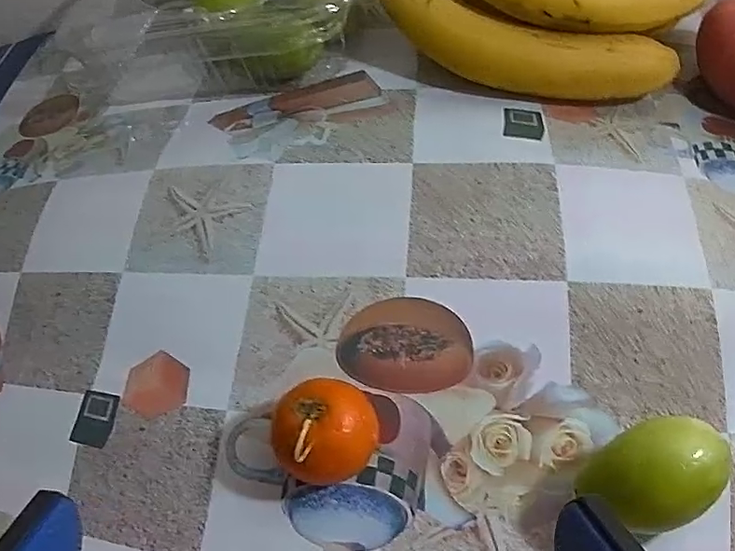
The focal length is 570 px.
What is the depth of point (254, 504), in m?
0.21
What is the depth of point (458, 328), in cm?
22.1
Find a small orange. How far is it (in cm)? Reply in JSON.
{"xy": [326, 430], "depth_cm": 18.3}
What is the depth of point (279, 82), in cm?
31.0
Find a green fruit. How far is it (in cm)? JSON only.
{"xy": [663, 472], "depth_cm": 14.8}
